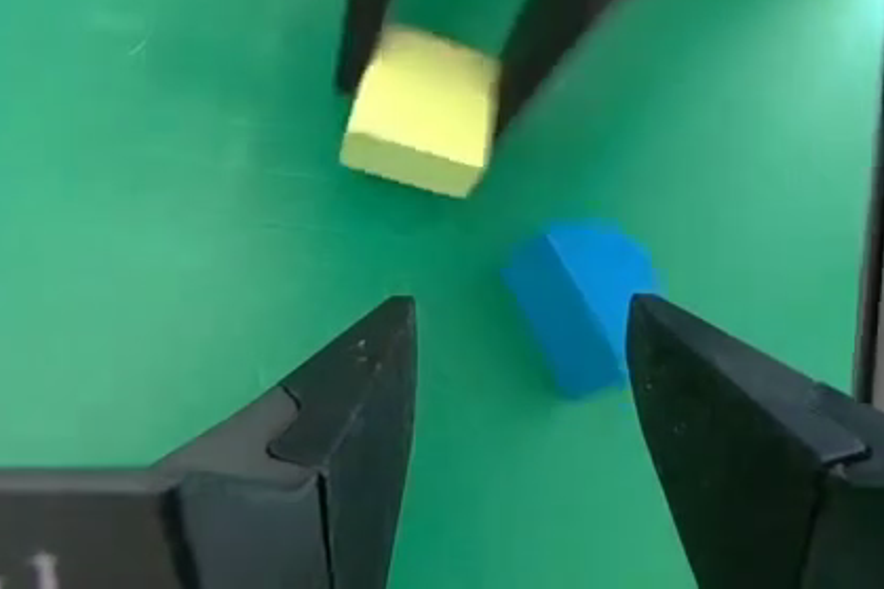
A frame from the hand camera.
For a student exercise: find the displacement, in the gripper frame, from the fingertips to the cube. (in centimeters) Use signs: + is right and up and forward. (-1.7, +2.6, +5.4)
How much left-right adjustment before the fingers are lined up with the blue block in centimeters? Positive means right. +1.7
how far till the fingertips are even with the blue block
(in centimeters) 3.8
